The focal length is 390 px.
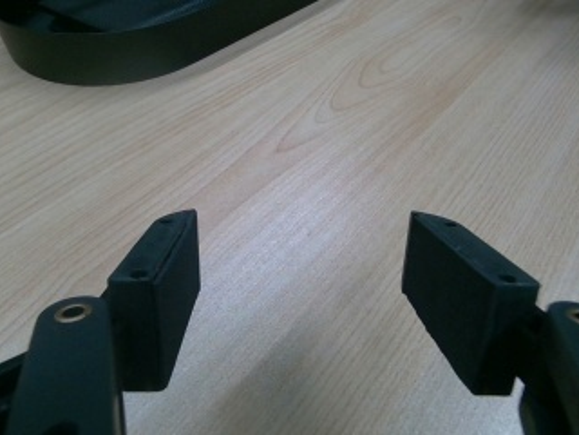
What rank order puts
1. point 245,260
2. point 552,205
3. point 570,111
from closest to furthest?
point 245,260
point 552,205
point 570,111

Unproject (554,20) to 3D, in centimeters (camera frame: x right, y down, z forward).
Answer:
(19.3, -14.4, 29.8)

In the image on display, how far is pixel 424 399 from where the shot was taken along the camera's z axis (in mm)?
124

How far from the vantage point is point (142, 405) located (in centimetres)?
11.7

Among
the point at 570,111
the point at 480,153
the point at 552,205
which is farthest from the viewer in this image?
the point at 570,111

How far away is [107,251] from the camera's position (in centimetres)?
15.2

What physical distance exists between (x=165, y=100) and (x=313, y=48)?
0.349 feet

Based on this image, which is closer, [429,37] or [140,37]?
[140,37]

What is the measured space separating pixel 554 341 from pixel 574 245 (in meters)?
0.127

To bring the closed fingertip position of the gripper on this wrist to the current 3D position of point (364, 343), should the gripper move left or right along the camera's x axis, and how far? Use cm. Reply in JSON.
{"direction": "right", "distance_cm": 2.3}

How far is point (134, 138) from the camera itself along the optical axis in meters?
0.196

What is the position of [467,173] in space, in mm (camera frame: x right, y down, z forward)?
(84, -21, 191)

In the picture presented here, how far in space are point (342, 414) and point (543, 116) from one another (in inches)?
7.69

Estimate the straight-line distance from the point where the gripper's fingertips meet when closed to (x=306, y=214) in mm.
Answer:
57

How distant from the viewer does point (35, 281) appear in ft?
0.465

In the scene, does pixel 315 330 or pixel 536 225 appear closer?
pixel 315 330

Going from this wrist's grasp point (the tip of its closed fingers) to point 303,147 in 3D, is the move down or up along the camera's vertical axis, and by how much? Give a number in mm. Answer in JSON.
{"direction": "up", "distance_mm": 42}

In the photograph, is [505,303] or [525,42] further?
[525,42]

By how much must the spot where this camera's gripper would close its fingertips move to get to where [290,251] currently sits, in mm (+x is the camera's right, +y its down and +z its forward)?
(-2, 6, 43)

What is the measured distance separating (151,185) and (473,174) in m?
0.150

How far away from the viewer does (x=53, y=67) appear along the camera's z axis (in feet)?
0.715

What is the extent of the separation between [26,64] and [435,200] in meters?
0.243

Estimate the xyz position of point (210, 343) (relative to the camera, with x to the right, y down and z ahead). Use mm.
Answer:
(-27, 42, 131)

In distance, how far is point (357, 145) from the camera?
0.200 metres

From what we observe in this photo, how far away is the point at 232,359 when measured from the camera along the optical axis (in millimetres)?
128

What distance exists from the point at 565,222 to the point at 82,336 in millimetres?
190

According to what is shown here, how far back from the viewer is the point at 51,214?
0.162 meters
